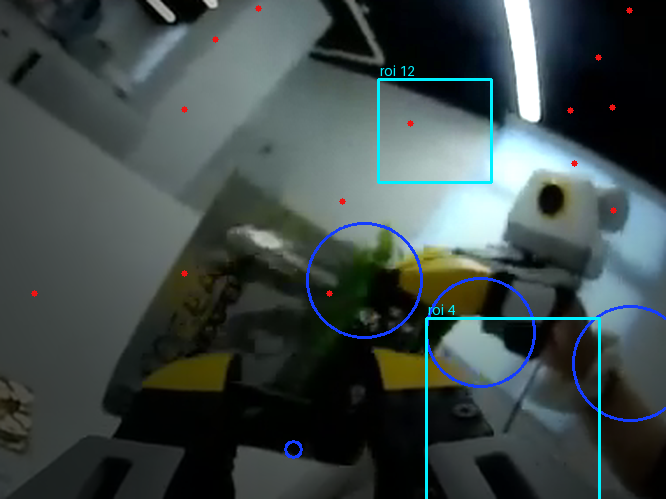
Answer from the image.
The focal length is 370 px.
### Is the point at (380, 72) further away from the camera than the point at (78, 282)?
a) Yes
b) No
a

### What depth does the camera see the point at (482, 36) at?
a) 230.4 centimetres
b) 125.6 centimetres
a

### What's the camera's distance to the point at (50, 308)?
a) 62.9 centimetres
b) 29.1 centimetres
b

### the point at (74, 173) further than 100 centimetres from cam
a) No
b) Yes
a

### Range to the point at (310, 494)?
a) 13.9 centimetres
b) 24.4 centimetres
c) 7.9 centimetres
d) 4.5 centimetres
b

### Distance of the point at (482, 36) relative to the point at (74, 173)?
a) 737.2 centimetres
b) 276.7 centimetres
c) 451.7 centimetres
b

